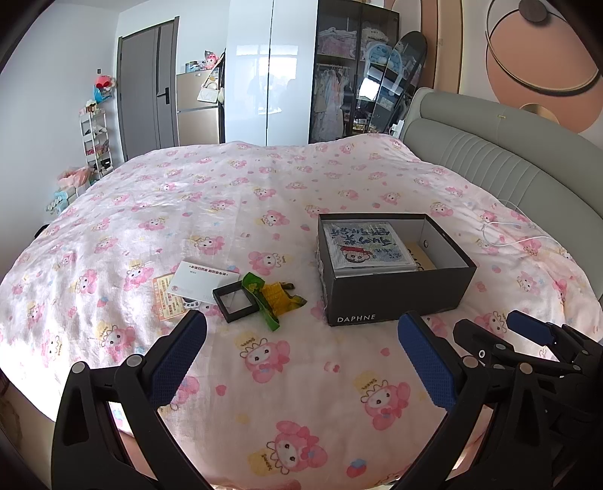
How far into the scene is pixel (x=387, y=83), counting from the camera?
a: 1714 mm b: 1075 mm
a

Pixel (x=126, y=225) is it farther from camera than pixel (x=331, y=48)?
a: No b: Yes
a

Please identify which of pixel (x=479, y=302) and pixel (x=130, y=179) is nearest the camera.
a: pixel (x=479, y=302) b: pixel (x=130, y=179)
a

